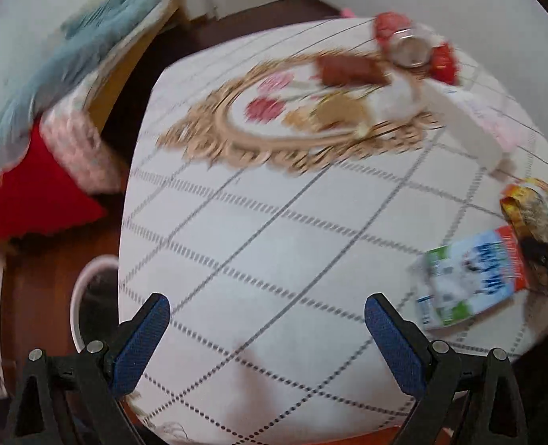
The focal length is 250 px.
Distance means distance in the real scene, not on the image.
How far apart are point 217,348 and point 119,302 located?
0.112 m

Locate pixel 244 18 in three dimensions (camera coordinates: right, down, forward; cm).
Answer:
(-24.5, -181.0, 158.8)

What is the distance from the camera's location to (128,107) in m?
1.201

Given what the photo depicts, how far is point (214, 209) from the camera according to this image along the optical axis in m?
0.206

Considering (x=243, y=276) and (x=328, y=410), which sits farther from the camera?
(x=243, y=276)

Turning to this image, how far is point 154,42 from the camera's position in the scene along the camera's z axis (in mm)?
1726

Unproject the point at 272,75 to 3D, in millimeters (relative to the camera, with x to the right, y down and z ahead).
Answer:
(0, -191, 276)

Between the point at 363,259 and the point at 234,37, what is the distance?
186.7 cm

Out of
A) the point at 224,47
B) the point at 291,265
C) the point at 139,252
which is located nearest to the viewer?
the point at 291,265

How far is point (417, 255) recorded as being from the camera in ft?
0.501

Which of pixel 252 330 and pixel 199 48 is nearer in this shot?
pixel 252 330

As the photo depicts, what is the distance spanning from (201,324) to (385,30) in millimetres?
373

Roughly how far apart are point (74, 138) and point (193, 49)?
1.422 m

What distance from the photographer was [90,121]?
19.54 inches

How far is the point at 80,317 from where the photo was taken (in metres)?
0.413

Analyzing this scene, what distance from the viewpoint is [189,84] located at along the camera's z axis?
31.7 centimetres

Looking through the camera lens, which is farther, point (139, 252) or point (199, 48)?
point (199, 48)

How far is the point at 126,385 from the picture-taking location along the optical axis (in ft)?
0.193

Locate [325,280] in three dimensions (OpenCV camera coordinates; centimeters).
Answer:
(3.5, 3.9, 16.1)

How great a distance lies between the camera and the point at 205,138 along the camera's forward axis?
249mm

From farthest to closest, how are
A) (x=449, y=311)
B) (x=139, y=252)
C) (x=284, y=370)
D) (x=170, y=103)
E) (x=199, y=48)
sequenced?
(x=199, y=48) > (x=170, y=103) > (x=139, y=252) > (x=284, y=370) > (x=449, y=311)

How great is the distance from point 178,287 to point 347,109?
9.12 inches

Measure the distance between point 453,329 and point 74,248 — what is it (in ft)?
4.090
